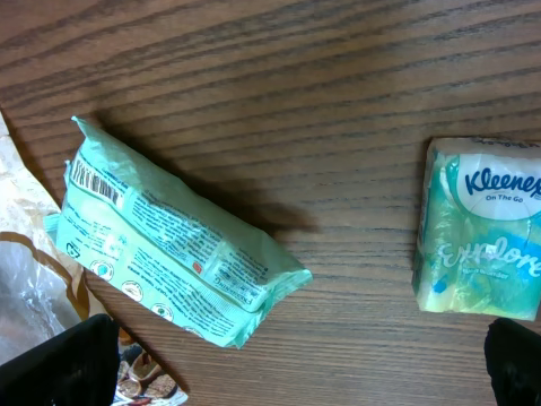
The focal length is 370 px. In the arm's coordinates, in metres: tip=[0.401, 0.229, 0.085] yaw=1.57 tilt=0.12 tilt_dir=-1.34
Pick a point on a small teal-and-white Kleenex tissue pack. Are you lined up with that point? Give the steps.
Small teal-and-white Kleenex tissue pack: at (500, 183)
Where the gripper would land: (333, 192)
Offset right in the picture ≈ 0.063 m
Offset up in the picture ≈ 0.020 m
Picture right, in the arm's axes = (cos(yaw), sin(yaw)) = (cos(1.57), sin(1.57)) = (0.001, 1.000)
Picture up, in the arm's axes = (-sin(yaw), cos(yaw)) = (-1.000, 0.001)
Move = offset right * picture right + offset up * picture up = 0.063 * (0.001, 1.000) + 0.020 * (-1.000, 0.001) = (-0.020, 0.063) m
Goal = tip + move = (0.401, 0.229) + (-0.020, 0.063) = (0.381, 0.292) m
Length of the move = sqrt((-0.020)^2 + 0.063^2) = 0.066 m
Lined up (within 0.02 m)? 0.066 >= 0.02, so no
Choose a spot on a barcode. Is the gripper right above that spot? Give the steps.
Barcode: at (84, 175)
Where the gripper would land: (333, 192)
Offset right in the picture ≈ -0.110 m
Offset up in the picture ≈ 0.012 m
Picture right, in the arm's axes = (cos(yaw), sin(yaw)) = (cos(1.57), sin(1.57)) = (0.001, 1.000)
Picture up, in the arm's axes = (-sin(yaw), cos(yaw)) = (-1.000, 0.001)
Move = offset right * picture right + offset up * picture up = -0.110 * (0.001, 1.000) + 0.012 * (-1.000, 0.001) = (-0.012, -0.110) m
Goal = tip + move = (0.401, 0.229) + (-0.012, -0.110) = (0.389, 0.119) m
Length of the move = sqrt((-0.012)^2 + (-0.110)^2) = 0.111 m
Lined up (within 0.02 m)? 0.111 >= 0.02, so no
